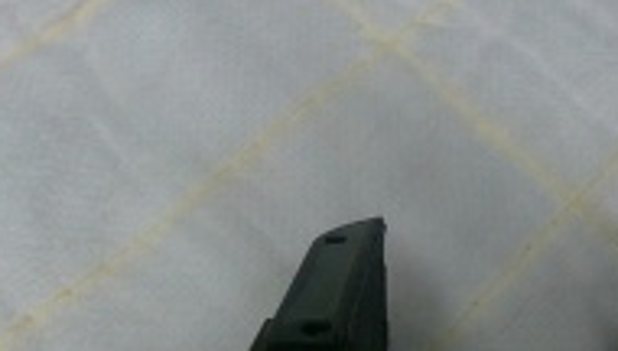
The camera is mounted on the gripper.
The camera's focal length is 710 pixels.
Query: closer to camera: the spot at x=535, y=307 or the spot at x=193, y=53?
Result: spot at x=535, y=307
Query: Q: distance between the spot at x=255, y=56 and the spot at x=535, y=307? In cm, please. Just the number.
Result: 6.9
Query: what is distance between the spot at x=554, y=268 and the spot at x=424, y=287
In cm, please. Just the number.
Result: 2.2
